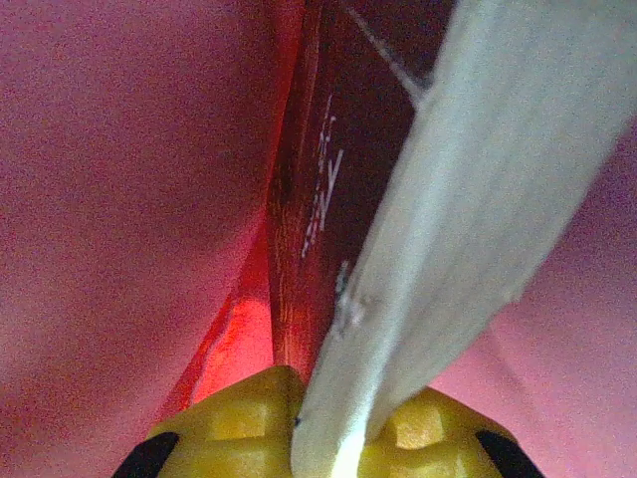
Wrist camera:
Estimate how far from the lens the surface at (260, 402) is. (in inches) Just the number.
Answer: 3
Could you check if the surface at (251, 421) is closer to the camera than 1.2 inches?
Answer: No.
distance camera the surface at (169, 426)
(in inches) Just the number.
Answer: 3
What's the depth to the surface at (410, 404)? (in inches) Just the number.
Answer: 3
